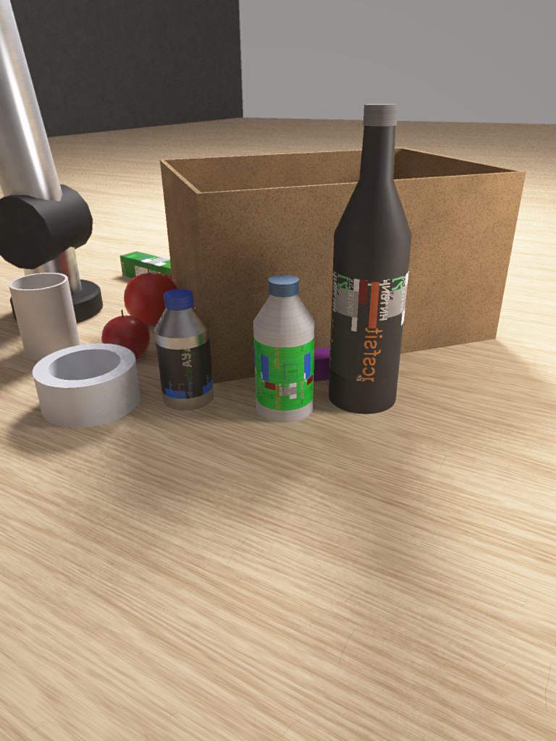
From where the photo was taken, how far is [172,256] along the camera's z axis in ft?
2.791

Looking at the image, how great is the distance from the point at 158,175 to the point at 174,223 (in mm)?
1541

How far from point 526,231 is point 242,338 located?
0.949 meters

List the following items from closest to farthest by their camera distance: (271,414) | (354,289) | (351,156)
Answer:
(354,289) → (271,414) → (351,156)

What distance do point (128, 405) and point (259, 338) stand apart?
0.168 m

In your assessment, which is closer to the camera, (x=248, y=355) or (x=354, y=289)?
(x=354, y=289)

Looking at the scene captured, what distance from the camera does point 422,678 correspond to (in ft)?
1.108

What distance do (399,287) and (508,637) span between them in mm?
317

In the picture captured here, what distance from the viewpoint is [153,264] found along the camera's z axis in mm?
983

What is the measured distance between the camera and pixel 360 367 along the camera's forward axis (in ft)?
1.904

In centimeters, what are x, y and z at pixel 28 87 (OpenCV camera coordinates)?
(-32.8, -37.3, 73.8)

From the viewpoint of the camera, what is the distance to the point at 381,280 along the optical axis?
537 millimetres

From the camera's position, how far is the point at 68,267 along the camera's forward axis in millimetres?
834

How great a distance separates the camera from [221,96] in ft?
17.262

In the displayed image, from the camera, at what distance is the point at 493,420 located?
591mm

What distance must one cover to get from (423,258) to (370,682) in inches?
19.35

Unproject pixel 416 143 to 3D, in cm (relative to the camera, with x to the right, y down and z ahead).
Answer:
(77.5, -126.9, 313.8)

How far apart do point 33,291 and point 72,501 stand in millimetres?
317

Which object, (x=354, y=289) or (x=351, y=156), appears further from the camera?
(x=351, y=156)

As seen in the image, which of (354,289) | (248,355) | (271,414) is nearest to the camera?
(354,289)

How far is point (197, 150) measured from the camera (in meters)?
2.971

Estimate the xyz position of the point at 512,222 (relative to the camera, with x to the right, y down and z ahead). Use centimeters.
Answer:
(29.4, -18.5, 70.1)

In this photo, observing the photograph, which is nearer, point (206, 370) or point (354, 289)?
point (354, 289)
